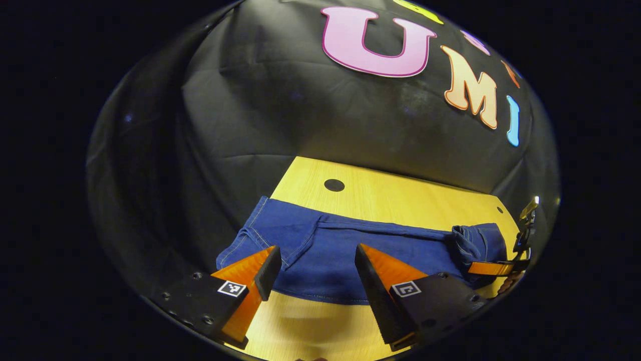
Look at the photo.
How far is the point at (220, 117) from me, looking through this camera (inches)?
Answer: approximately 15.5 in
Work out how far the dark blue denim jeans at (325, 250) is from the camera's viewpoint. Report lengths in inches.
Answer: approximately 9.3 in
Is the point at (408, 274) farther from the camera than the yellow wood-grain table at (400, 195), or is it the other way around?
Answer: the yellow wood-grain table at (400, 195)
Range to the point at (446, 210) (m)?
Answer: approximately 0.354 m
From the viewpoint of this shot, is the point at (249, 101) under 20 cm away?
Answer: nope
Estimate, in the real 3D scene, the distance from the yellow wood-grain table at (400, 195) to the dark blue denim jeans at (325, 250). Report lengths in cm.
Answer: approximately 27.4 cm
